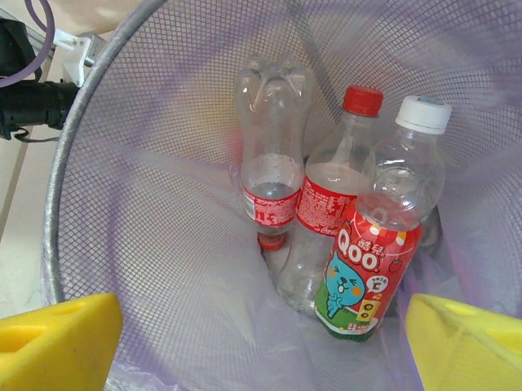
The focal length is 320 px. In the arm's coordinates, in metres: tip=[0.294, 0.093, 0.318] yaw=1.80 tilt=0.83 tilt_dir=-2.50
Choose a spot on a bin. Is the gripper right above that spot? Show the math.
Bin: pixel (82, 130)
Where the gripper would land: (353, 295)
Offset right in the image: about -0.143 m
Offset up in the image: about 0.102 m
Image right, in the arm's axes = (cos(yaw), sin(yaw)) = (cos(1.80), sin(1.80)) = (-0.227, 0.974)
Image up, in the arm's axes = (-sin(yaw), cos(yaw)) = (-0.974, -0.227)
Move = offset right * image right + offset up * image up = -0.143 * (-0.227, 0.974) + 0.102 * (-0.974, -0.227) = (-0.067, -0.162) m
New position = tip + move = (0.294, 0.093) + (-0.067, -0.162) = (0.227, -0.069) m
Length of the move = sqrt((-0.067)^2 + (-0.162)^2) = 0.175 m
Lined up (within 0.02 m)? 0.175 >= 0.02, so no
